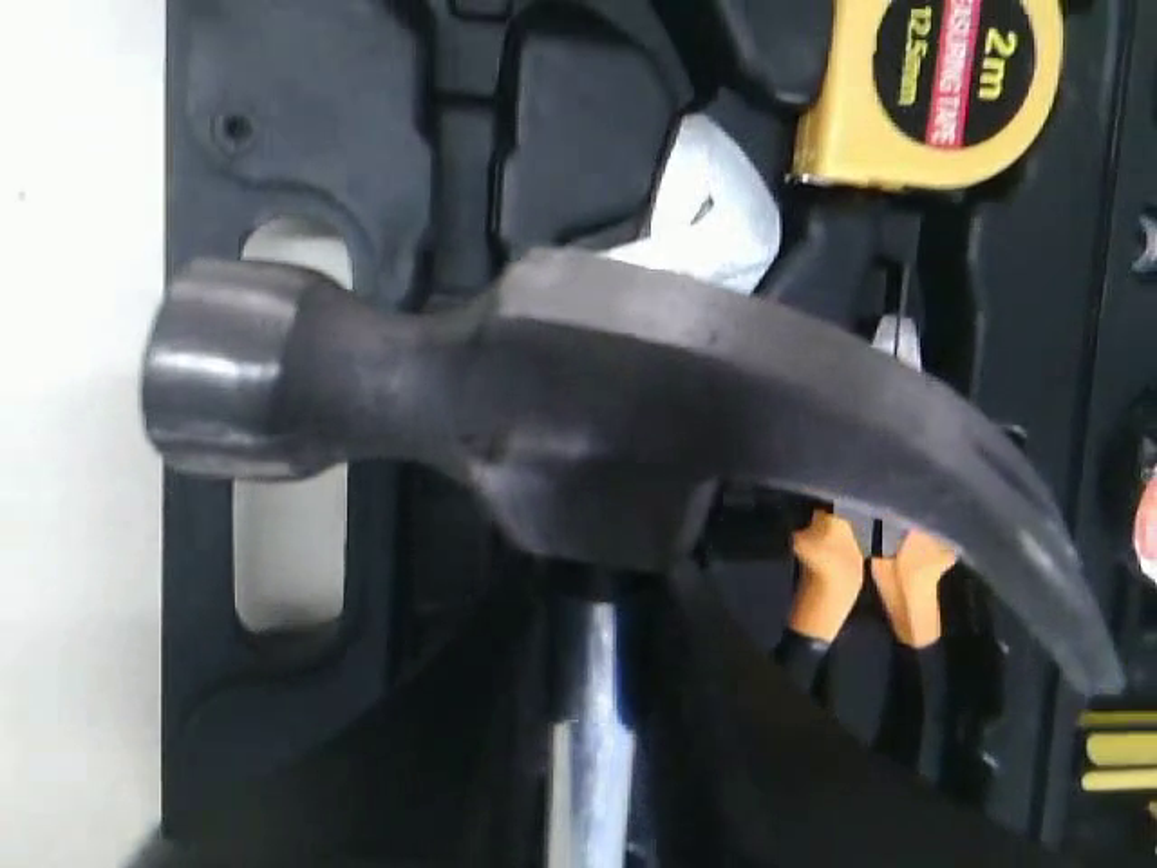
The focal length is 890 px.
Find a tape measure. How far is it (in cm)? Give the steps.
Position in the image: (937, 94)
Opposite edges: (821, 94), (1054, 94)
Size in pixels = 1054 - 821 = 233 px
Real size ≈ 5.6 cm
Depth = focal length · real size / size in pixels = 890 · 5.6 / 233 = 21.4 cm
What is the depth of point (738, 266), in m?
0.21
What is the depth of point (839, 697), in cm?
23.2
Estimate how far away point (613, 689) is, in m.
0.11
